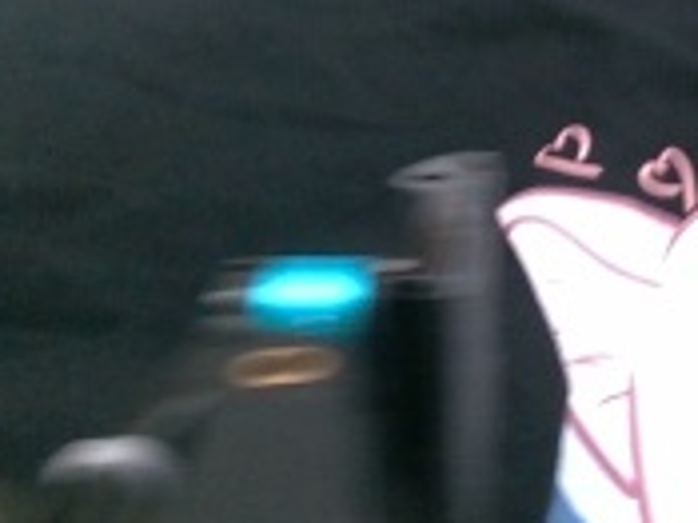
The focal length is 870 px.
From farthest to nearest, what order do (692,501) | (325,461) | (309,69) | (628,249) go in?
(309,69), (628,249), (692,501), (325,461)

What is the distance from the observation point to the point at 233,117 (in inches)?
7.54

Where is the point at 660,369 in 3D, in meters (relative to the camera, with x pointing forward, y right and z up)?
(0.161, 0.060, -0.021)

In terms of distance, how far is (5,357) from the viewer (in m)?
0.16

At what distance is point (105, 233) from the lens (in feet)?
0.57

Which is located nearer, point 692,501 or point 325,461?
point 325,461

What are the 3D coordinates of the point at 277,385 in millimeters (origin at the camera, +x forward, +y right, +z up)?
(71, -5, -10)

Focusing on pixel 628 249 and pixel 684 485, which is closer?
pixel 684 485

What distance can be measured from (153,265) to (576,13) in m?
0.12

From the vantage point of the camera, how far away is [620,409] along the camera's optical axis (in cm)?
15.7

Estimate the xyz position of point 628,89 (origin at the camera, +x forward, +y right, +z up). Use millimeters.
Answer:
(196, 66, 41)

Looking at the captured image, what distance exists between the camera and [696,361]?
0.16m

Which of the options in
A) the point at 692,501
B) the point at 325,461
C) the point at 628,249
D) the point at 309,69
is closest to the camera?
the point at 325,461

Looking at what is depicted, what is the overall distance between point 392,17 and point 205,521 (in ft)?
0.55

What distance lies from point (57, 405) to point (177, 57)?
8.3cm

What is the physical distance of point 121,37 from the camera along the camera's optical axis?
202 mm

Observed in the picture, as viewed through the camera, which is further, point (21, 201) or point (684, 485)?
point (21, 201)

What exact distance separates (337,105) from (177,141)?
34 millimetres

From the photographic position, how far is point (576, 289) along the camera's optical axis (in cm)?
16.9

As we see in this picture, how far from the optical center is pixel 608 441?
0.505ft

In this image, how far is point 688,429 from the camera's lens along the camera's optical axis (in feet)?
0.51

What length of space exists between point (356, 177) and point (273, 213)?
0.061ft

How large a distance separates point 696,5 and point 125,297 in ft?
0.51
